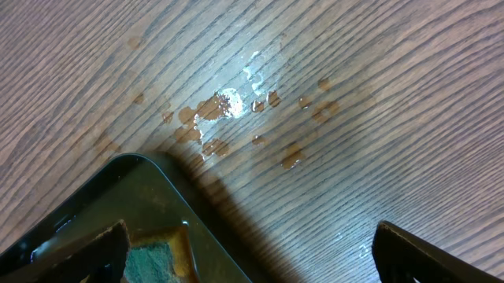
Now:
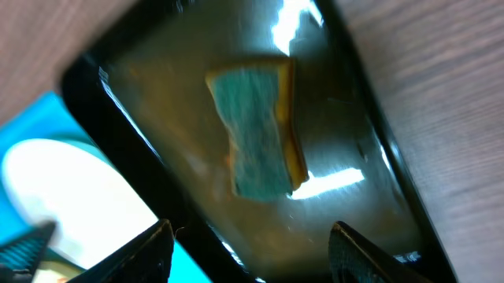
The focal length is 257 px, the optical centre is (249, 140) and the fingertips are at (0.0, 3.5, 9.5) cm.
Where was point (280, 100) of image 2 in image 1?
[177, 261]
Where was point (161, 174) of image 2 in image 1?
out of view
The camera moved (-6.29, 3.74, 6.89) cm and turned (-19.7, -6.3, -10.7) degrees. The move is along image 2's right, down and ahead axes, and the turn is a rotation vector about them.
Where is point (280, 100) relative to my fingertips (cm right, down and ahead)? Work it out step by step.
In image 1: (177, 261)
Lens distortion: small
With the camera's turn undone = (177, 261) rotated by (19.7, 6.3, 10.7) degrees = (200, 153)
Shift in x = 200 - 280 = -80 px
Pixels from centre = 200 - 249 = -49 px
Depth = (focal length * move right - pixels from centre * move ahead) / shift = (257 * (-6.29) - (-49) * 6.89) / (-80) = (-1616.53 - (-337.61)) / (-80) = -1278.92 / (-80) = 16.0 cm
Right of the camera = (x - centre x) * depth / focal length = (280 - 249) * 16.0 / 257 = 1.9 cm
Down from the camera = (y - centre y) * depth / focal length = (100 - 140) * 16.0 / 257 = -2.5 cm
From the fingertips = (right, down, depth) - fingertips = (1.9, -2.5, 16.0) - (0.0, 3.5, 9.5) = (1.9, -6.0, 6.5) cm
Between the fingers? no
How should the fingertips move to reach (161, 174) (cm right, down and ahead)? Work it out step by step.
In image 1: out of view, so can't triangulate
Depth ≈ 22.7 cm
Right of the camera = (x - centre x) * depth / focal length = (161 - 249) * 22.7 / 257 = -7.8 cm
Down from the camera = (y - centre y) * depth / focal length = (174 - 140) * 22.7 / 257 = 3.0 cm
From the fingertips = (right, down, depth) - fingertips = (-7.8, 3.0, 22.7) - (0.0, 3.5, 9.5) = (-7.8, -0.5, 13.2) cm
Between the fingers? no
